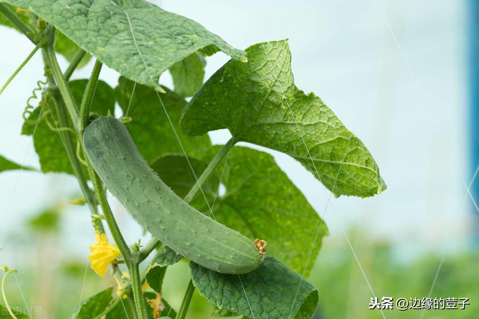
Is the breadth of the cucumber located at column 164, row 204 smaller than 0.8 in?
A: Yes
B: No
B
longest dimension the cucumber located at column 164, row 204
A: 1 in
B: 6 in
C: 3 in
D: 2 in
B
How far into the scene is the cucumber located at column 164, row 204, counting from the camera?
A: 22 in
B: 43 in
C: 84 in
A
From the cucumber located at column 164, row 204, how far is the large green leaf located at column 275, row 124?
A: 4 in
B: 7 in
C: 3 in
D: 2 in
A
